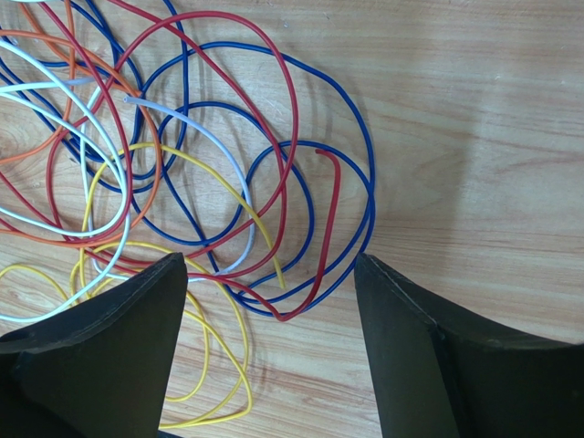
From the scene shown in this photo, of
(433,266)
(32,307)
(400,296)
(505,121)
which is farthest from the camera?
(32,307)

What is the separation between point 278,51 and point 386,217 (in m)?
0.073

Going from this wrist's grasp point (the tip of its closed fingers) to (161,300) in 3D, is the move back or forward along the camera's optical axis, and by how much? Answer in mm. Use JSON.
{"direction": "back", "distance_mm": 35}

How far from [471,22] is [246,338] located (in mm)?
155

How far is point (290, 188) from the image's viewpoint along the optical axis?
159 mm

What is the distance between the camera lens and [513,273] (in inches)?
6.00

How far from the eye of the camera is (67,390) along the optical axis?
0.063 metres

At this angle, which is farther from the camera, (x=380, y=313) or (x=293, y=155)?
(x=293, y=155)

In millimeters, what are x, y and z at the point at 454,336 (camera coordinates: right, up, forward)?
(29, -21, 72)

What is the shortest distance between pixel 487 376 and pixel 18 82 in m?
0.194

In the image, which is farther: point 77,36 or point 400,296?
point 77,36

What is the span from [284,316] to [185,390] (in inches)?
3.45

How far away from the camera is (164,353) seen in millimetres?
118

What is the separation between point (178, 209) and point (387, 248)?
9.1cm

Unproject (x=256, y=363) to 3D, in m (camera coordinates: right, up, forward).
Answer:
(-0.018, -0.072, 0.196)

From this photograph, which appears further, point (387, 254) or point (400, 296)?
point (387, 254)

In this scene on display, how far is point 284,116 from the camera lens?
0.490 feet

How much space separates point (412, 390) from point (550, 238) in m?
0.093

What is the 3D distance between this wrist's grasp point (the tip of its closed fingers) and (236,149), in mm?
47

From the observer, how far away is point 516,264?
0.151 meters

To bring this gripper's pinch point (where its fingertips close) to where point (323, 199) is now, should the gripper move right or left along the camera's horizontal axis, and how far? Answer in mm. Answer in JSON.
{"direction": "right", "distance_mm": 21}

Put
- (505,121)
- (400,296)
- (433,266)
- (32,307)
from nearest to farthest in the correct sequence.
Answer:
(400,296), (505,121), (433,266), (32,307)

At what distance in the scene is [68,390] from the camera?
6.3 centimetres

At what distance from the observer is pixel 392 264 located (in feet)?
0.530

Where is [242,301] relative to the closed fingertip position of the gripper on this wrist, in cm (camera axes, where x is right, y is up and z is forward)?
(-1.4, -2.2, 3.2)

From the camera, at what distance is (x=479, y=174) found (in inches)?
5.61

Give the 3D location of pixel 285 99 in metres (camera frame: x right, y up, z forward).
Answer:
(-0.003, 0.045, 0.147)
